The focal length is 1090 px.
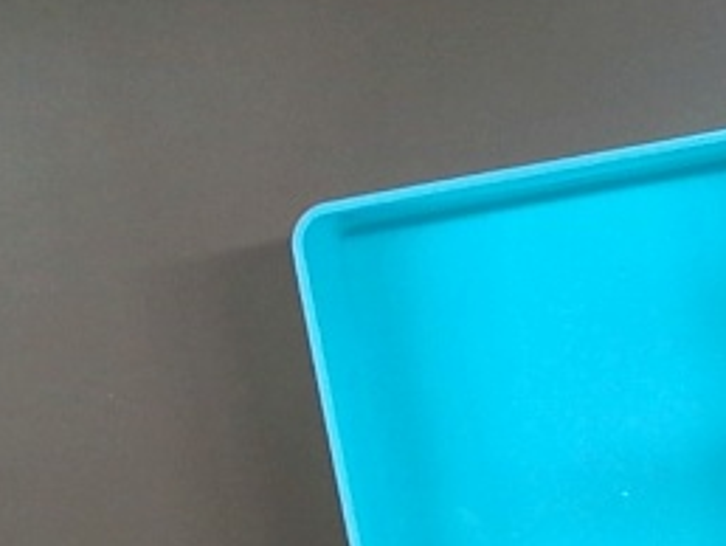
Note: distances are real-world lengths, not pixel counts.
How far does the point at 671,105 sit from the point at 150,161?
23.6 cm

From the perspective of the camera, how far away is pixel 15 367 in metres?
0.510

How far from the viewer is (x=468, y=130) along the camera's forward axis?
0.497m

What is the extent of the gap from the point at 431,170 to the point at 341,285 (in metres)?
0.068

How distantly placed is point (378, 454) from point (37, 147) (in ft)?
0.682

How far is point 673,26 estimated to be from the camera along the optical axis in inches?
19.33

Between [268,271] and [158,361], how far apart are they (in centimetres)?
6.6

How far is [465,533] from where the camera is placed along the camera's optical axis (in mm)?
507

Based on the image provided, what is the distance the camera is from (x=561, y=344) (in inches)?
19.66

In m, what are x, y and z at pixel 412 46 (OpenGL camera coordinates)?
(0.022, 0.100, -0.496)

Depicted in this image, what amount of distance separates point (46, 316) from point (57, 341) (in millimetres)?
13

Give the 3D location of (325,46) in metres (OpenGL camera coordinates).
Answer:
(-0.017, 0.100, -0.497)

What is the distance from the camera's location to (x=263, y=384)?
1.661 feet

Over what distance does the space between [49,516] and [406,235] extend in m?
0.216

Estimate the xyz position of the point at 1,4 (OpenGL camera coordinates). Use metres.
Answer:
(-0.161, 0.119, -0.501)

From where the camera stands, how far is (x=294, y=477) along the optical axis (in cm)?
50.8

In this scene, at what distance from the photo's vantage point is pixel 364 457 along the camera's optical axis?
45.3 centimetres

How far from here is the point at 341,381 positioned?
0.433 metres
